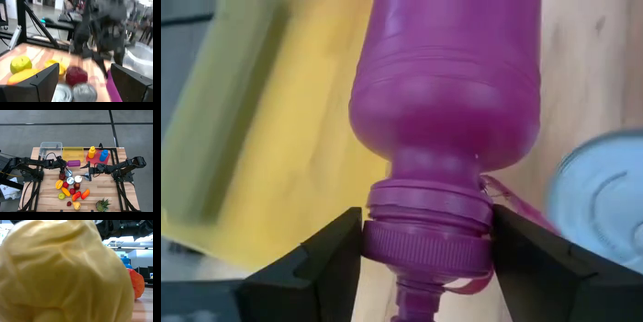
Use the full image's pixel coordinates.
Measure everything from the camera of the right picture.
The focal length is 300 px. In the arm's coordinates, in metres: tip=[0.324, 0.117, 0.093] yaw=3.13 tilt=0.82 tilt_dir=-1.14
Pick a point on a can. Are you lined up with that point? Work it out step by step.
Can: pixel (625, 211)
Where the gripper would land if it went straight down: (429, 220)
Gap right in the picture ≈ 0.077 m
Gap up in the picture ≈ 0.010 m
Picture right, in the arm's axes = (cos(yaw), sin(yaw)) = (cos(3.13), sin(3.13)) = (-1.000, 0.012)
Picture up, in the arm's axes = (-sin(yaw), cos(yaw)) = (-0.012, -1.000)
Move = gap right * picture right + gap up * picture up = 0.077 * (-1.000, 0.012) + 0.010 * (-0.012, -1.000) = (-0.077, -0.009) m
New position = tip + move = (0.324, 0.117) + (-0.077, -0.009) = (0.247, 0.108) m
Distance to move = sqrt((-0.077)^2 + (-0.009)^2) = 0.078 m
Lined up (within 0.02 m)? 0.078 >= 0.02, so no
